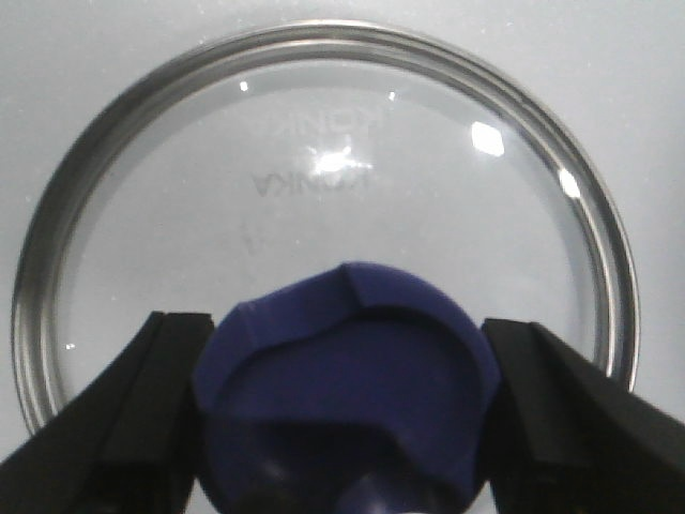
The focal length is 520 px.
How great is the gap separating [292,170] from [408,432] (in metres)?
0.090

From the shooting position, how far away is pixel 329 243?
15.7cm

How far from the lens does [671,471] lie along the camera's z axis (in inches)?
2.57

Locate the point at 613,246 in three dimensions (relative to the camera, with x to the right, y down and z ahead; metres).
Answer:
(0.082, 0.004, 0.160)

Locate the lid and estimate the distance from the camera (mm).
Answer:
(321,214), 156 mm

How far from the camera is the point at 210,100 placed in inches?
5.96

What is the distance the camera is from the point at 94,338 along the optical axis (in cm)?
15.6

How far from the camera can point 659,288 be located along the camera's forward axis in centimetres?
16.4

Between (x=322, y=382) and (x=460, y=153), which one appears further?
(x=460, y=153)

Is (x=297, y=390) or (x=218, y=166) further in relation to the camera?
(x=218, y=166)

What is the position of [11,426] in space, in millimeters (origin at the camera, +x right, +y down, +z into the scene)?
(-98, 57, 156)

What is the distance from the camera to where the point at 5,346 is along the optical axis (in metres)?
0.154

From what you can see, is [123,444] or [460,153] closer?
[123,444]

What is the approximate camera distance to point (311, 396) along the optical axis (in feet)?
0.273

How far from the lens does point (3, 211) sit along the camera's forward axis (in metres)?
0.151

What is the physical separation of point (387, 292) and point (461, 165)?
85mm

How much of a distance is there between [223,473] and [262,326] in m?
0.024
